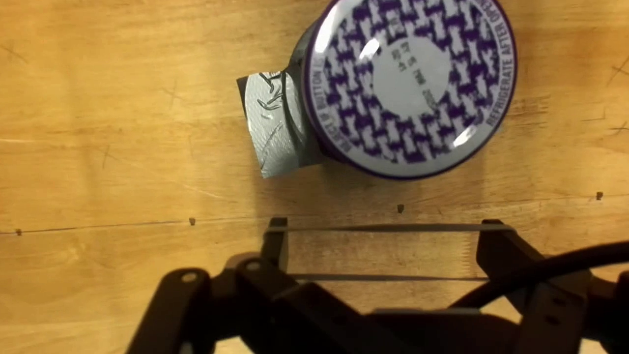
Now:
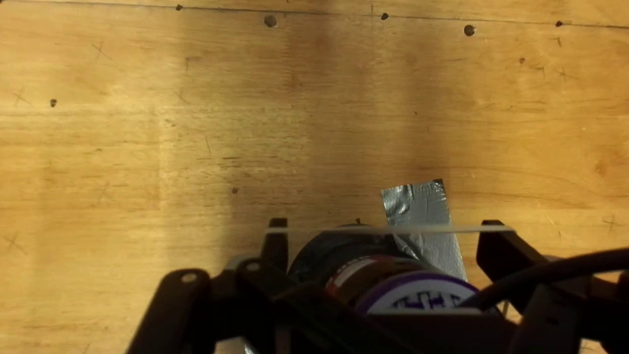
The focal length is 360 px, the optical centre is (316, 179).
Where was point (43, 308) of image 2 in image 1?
[57, 113]
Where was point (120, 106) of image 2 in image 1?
out of view
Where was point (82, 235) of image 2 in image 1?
[71, 37]
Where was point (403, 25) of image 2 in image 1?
out of view
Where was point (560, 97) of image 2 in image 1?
out of view
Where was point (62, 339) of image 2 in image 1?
[82, 141]
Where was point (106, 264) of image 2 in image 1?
[103, 66]
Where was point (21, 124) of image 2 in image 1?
out of view
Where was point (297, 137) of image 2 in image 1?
out of view
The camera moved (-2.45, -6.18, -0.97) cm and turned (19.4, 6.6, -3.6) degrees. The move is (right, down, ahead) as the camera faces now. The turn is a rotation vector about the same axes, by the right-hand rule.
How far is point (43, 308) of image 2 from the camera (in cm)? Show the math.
Match in image 1: (57, 113)
Lens distortion: small
Without the rotation = (57, 113) rotated by (-19.4, -6.6, 3.6) degrees = (-7, 217)
Shift in y = 217 - 308 = -91 px
Pixels from centre = 217 - 179 = 38 px
Depth = (focal length * move down - pixels from centre * move ahead) / shift = (360 * (-6.18) - 38 * (-0.97)) / (-91) = (-2224.8 - (-36.86)) / (-91) = -2187.94 / (-91) = 24.0 cm
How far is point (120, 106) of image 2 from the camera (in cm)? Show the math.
Match in image 1: out of view, so can't triangulate
Depth by eye ~ 25.8 cm
